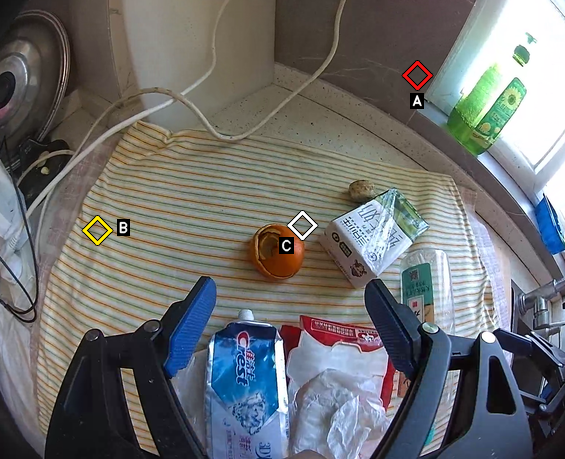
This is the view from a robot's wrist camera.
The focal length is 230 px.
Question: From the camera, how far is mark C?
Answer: 230 millimetres

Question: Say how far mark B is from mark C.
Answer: 217 millimetres

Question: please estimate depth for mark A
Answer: 250 millimetres

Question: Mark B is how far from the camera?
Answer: 177 millimetres

